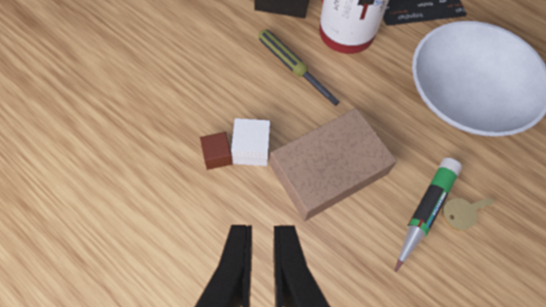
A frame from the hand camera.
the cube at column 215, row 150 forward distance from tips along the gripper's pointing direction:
23.3 cm
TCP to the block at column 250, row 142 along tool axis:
23.2 cm
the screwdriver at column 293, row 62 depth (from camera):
42.9 cm
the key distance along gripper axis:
21.6 cm
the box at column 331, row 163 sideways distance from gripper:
right: 5.4 cm
